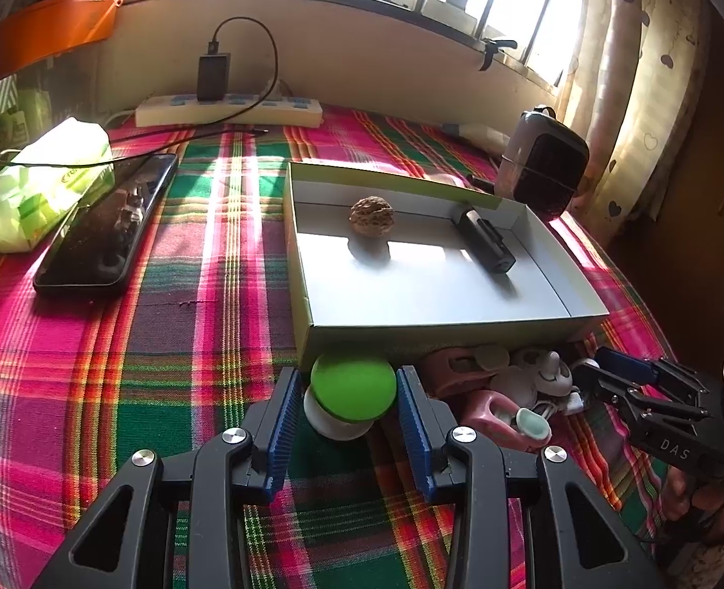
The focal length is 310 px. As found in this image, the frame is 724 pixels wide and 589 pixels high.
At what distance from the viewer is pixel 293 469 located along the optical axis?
0.112 m

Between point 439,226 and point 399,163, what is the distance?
5.22 inches

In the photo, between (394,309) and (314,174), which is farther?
(314,174)

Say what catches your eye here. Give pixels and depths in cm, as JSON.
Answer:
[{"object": "green mushroom", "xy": [352, 386], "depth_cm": 11.4}, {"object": "walnut", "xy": [372, 215], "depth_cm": 20.9}, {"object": "black clip", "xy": [487, 245], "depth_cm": 23.6}, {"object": "box", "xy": [454, 329], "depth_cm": 14.0}]

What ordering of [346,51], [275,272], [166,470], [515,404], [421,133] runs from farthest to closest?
[421,133]
[346,51]
[275,272]
[515,404]
[166,470]

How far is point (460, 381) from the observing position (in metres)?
0.141

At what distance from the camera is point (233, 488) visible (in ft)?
0.196

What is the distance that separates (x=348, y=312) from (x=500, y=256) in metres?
0.135

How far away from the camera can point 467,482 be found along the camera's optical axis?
6.1 cm

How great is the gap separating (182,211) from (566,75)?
70.4 centimetres

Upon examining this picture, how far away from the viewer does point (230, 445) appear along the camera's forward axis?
7.1 centimetres

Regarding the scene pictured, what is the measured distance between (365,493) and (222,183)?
0.797 feet

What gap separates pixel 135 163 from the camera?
208mm

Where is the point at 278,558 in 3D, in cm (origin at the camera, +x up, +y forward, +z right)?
(-10.1, 8.4, -3.0)

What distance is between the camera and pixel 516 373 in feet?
0.514

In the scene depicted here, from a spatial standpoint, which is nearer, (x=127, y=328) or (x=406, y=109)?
(x=127, y=328)

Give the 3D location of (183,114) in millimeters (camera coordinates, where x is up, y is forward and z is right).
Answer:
(229, 301, -223)

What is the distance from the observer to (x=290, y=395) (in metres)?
0.101
